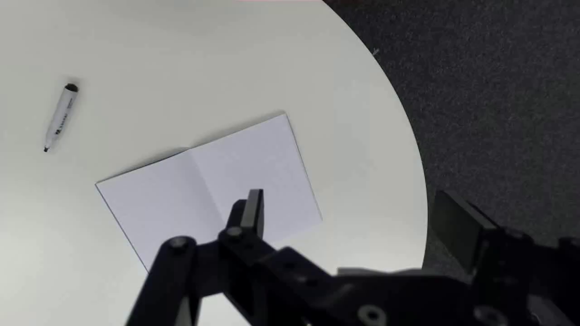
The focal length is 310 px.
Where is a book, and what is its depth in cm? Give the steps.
Location: (199, 181)
Edges: (125, 235), (305, 168)
Apparent size = √((305 − 125)² + (235 − 168)²) = 192 px
Actual size ≈ 35.0 cm
Depth = focal length × actual size ÷ apparent size = 310 × 35.0 ÷ 192 = 56.5 cm
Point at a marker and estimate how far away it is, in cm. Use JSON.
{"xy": [61, 117], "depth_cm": 48.3}
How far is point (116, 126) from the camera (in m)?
0.509
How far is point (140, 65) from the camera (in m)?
0.486
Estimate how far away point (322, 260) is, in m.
0.639
